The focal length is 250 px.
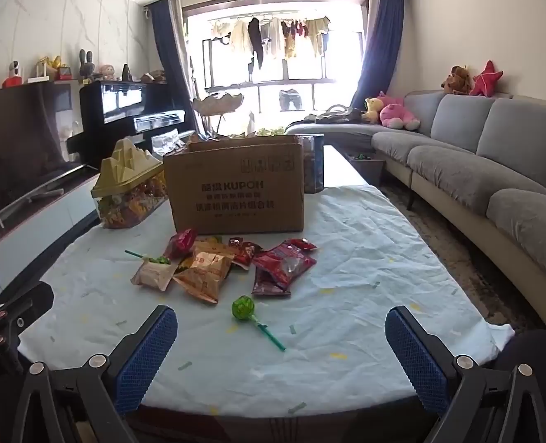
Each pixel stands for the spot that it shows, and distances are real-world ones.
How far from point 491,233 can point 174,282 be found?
38.95 inches

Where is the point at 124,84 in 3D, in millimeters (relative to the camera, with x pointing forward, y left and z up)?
(1751, 1337, 1241)

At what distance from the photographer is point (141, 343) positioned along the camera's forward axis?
2.86 inches

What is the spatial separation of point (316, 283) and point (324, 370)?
12.6 cm

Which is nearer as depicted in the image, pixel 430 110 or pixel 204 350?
pixel 204 350

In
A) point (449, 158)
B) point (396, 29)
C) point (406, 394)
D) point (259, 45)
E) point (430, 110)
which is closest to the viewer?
point (406, 394)

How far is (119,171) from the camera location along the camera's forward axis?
48.1 cm

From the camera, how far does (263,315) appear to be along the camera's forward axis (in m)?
0.264

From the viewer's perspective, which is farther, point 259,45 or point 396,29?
point 259,45

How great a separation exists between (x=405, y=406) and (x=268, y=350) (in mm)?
139

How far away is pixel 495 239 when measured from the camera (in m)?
0.647

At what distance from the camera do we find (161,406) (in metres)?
0.162

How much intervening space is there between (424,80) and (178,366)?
3.193 meters

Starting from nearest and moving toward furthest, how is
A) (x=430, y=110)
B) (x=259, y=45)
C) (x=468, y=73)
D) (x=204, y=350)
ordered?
(x=204, y=350) < (x=468, y=73) < (x=430, y=110) < (x=259, y=45)

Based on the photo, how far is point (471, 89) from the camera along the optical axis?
4.755ft

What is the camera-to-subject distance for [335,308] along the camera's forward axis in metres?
0.264

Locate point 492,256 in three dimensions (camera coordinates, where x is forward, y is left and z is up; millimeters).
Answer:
(672, -810, -122)

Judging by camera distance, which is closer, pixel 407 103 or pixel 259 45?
pixel 407 103

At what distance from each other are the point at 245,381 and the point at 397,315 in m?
0.159

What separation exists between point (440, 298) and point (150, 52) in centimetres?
363.8

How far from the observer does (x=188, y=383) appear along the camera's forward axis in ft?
0.609

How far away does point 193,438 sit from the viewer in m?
0.174

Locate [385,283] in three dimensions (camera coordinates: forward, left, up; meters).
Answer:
(0.289, -0.140, -0.077)
